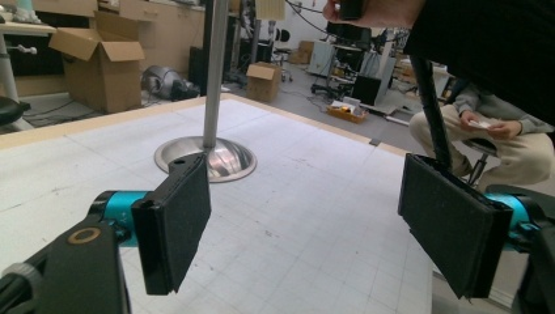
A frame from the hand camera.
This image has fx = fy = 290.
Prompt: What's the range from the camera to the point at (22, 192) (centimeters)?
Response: Roughly 29.1cm.

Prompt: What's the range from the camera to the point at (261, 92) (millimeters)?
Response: Roughly 3038mm.

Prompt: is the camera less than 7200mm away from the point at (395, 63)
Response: Yes.

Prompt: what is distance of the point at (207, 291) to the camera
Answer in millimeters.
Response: Roughly 228mm.

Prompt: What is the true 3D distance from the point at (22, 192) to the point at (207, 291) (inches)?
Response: Roughly 9.0in.

